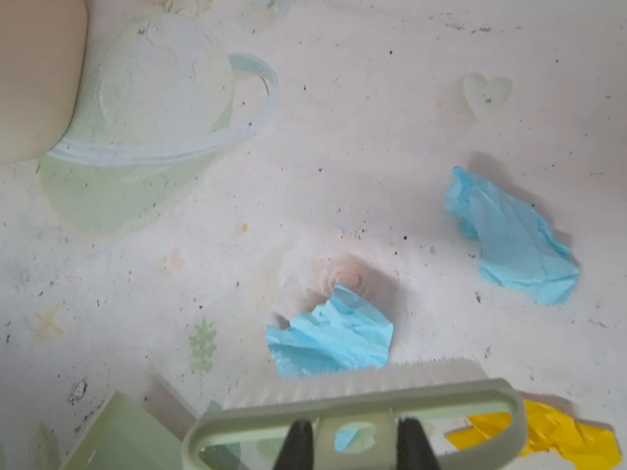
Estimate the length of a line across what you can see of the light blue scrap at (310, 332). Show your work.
Real size ≈ 8.6 cm
Opposite edges: (266, 338), (391, 322)
Size in pixels = √((391 − 266)² + (338 − 322)²) = 126 px
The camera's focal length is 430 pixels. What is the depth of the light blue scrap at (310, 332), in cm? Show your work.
Distance = focal length × real size / size in pixels = 430 × 8.6 / 126 = 29.3 cm
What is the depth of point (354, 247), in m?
0.297
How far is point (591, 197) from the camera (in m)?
0.269
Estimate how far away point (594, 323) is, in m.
0.251
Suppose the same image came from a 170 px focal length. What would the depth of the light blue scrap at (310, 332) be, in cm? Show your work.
Distance = focal length × real size / size in pixels = 170 × 8.6 / 126 = 11.6 cm
